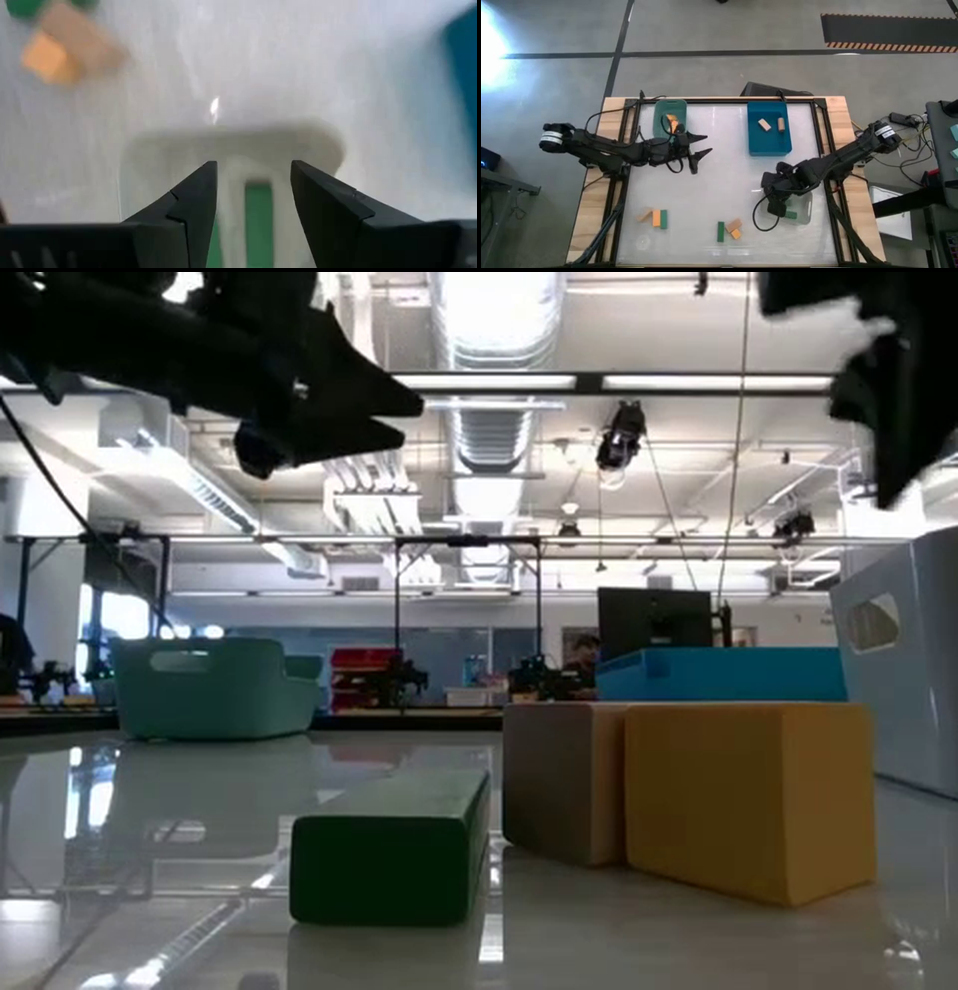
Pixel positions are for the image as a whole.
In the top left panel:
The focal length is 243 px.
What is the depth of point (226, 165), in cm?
22.3
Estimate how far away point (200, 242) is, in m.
0.070
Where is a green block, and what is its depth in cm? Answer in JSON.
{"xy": [258, 216], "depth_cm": 21.5}
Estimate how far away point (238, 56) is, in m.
0.218
